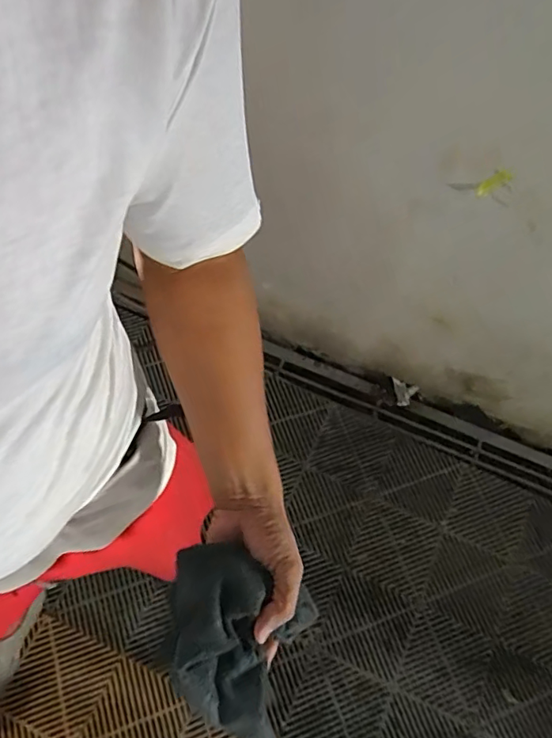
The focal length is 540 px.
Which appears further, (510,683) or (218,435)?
(510,683)

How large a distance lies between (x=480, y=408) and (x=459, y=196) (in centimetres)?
77.9

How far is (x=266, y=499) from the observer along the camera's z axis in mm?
492

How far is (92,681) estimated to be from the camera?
121.4 cm

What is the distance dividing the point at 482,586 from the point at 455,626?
0.123 metres

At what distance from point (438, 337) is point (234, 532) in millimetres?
973

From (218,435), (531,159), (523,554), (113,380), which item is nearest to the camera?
(113,380)

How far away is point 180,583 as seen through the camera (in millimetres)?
477

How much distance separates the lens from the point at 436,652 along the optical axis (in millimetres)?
1272

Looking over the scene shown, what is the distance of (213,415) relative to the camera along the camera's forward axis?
485 millimetres

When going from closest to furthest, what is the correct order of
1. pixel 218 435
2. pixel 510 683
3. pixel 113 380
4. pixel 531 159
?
pixel 113 380 < pixel 218 435 < pixel 531 159 < pixel 510 683

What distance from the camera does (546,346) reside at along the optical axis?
44.55 inches

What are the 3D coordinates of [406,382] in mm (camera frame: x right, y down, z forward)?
(369, 38, 1527)

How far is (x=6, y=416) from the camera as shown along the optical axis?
29.3 centimetres

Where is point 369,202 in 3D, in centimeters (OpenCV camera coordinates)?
(17.8, -31.4, 102.6)

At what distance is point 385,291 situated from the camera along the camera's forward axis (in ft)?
3.580

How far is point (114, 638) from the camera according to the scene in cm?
125.4

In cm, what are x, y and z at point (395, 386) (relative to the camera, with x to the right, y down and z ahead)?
(34.5, 5.2, 154.8)

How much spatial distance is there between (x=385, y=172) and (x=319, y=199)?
138 millimetres

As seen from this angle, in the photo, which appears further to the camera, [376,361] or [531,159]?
[376,361]

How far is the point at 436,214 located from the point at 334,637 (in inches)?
38.33

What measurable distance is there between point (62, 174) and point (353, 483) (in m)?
1.313
